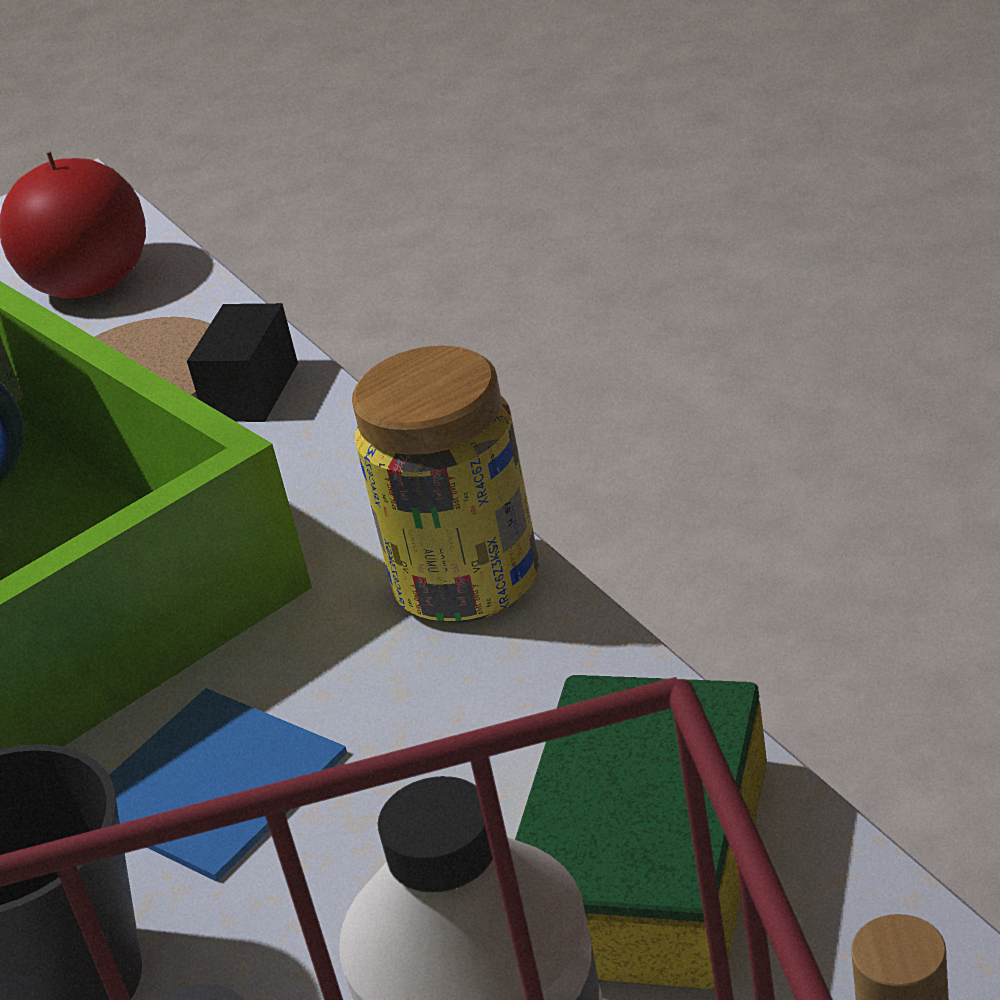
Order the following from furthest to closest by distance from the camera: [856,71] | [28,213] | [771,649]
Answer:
[856,71], [771,649], [28,213]

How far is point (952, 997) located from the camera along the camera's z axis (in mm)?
647

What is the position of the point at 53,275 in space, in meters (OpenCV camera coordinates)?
(-0.234, -0.117, 1.077)

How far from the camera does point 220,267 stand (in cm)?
111.5

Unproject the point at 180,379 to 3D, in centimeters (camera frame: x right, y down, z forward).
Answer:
(-15.8, -6.0, 101.9)

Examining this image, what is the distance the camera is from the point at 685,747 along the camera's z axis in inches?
19.02

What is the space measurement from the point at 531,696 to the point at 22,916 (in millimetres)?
228

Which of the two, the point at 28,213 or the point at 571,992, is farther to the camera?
the point at 28,213

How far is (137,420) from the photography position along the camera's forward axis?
2.933 feet

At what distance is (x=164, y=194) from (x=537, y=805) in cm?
230.3

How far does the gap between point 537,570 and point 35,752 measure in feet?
0.770

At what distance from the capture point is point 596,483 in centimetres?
215.8

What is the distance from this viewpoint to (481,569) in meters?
0.815

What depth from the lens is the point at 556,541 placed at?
2.089 metres

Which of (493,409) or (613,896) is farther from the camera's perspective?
(493,409)

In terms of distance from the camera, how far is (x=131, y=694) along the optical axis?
0.828m

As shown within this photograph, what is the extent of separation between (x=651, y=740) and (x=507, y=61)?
2.458 metres
